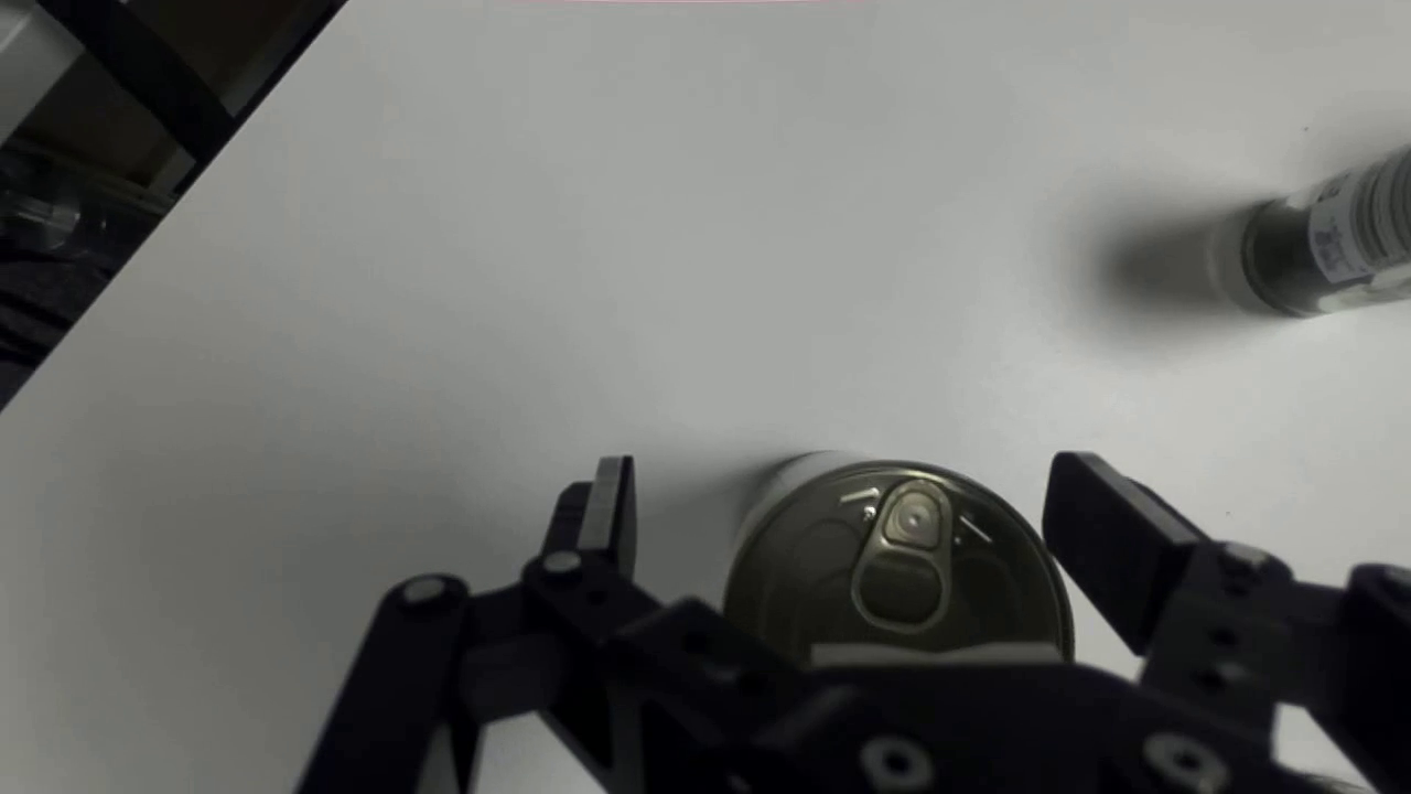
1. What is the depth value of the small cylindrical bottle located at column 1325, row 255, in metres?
0.225 metres.
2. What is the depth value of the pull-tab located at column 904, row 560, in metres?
0.163 metres.
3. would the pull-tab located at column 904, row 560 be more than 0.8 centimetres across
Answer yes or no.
yes
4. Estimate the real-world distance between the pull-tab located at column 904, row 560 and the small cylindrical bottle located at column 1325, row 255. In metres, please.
0.174 metres
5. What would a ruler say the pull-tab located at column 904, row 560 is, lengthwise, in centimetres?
Roughly 3.2 centimetres.
